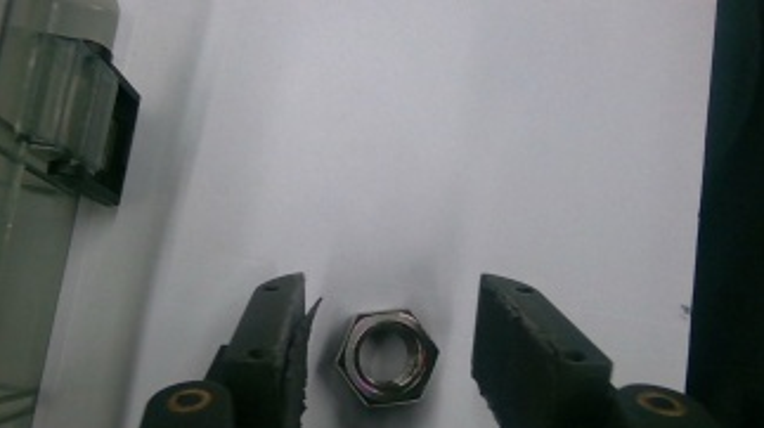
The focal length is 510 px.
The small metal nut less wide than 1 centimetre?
No.
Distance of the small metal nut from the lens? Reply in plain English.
10.9 centimetres or so.
